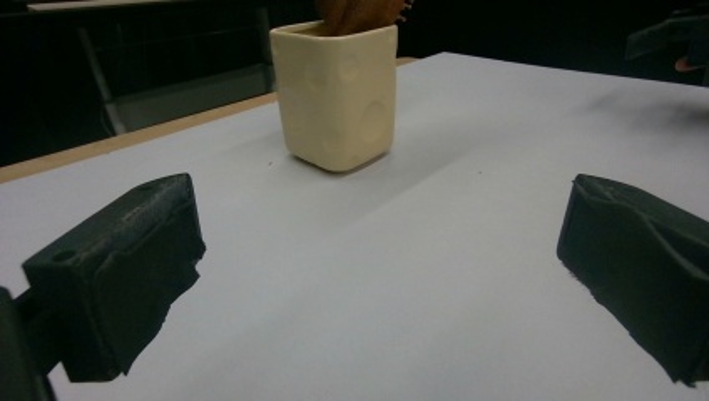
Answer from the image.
which farther the spot at pixel x=4, y=127 or the spot at pixel x=246, y=96 ... The spot at pixel x=246, y=96.
camera depth of the cup at x=336, y=94 ... 0.267 metres.
depth to the spot at pixel x=606, y=284 ... 0.074 metres.
the spot at pixel x=62, y=199 distance to camera ... 0.291 metres.
closest to lens, the spot at pixel x=278, y=256 or the spot at pixel x=497, y=338 ... The spot at pixel x=497, y=338.
depth at the spot at pixel x=209, y=345 ... 0.175 metres.
